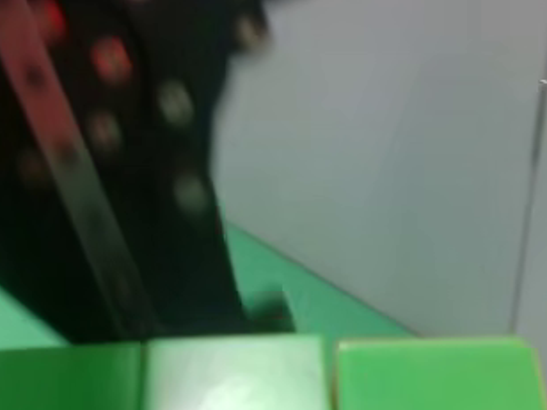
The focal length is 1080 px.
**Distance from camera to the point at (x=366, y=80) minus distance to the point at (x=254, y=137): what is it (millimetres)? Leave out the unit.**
-96

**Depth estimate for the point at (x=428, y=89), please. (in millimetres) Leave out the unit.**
577

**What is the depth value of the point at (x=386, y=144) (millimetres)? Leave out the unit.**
615

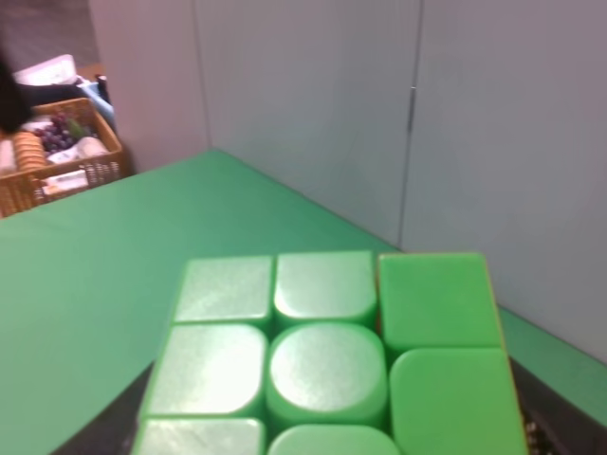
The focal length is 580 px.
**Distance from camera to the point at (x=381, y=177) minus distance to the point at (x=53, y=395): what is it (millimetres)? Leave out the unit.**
124

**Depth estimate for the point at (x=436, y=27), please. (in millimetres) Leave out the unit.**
469

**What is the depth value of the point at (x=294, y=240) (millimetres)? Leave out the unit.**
621

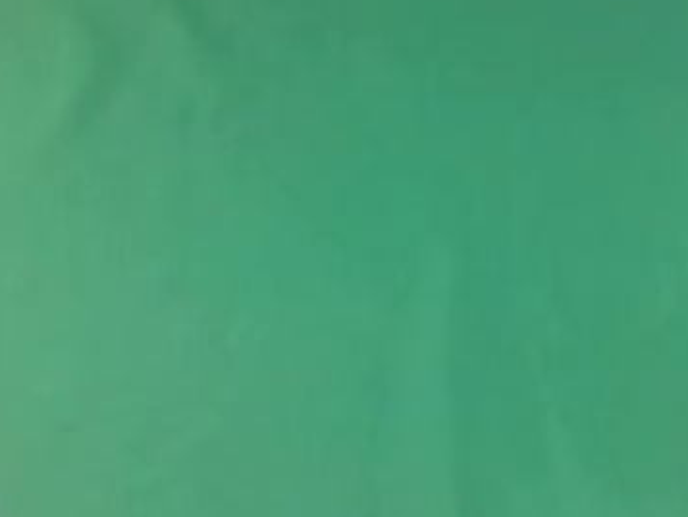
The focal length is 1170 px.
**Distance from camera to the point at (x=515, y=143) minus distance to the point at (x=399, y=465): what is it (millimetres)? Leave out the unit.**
87

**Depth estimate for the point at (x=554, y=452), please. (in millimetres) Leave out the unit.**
405

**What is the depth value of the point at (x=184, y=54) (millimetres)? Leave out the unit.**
545

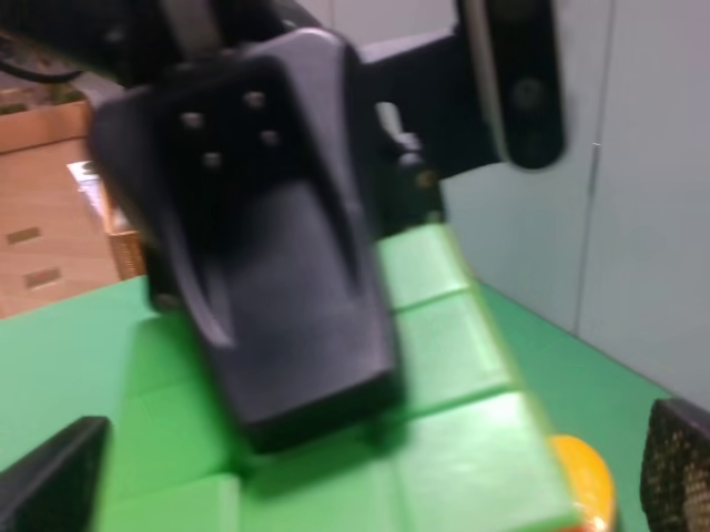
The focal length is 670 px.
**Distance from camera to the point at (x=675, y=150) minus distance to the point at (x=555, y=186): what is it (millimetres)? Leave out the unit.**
-96

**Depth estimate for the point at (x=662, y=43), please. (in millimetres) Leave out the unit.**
440

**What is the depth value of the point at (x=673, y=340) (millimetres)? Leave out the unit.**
511

